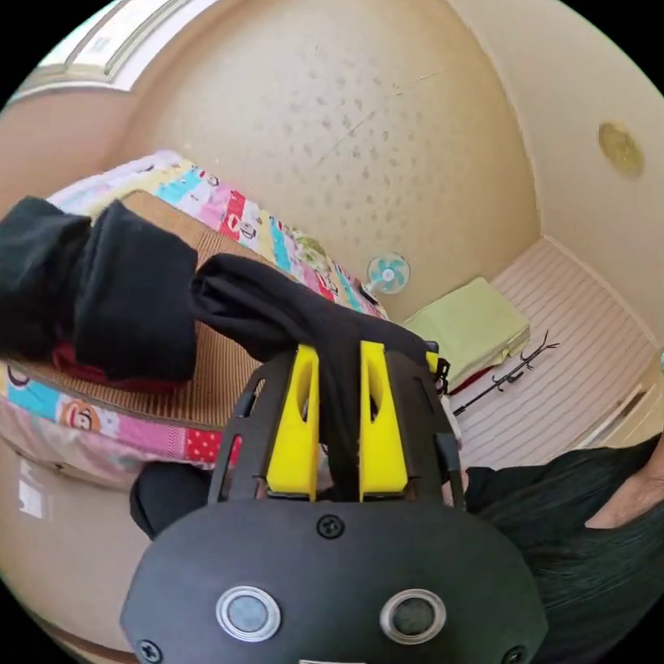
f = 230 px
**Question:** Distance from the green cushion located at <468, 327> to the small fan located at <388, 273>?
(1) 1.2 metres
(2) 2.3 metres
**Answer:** 1

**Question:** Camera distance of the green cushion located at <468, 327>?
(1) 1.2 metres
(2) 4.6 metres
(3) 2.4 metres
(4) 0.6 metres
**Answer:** 3

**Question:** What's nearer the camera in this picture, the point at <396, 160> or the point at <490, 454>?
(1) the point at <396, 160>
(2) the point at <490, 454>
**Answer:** 1

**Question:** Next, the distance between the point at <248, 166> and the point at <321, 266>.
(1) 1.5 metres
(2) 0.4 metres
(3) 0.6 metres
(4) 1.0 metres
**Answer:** 4

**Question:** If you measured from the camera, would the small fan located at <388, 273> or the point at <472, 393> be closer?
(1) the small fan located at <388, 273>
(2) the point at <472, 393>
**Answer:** 1

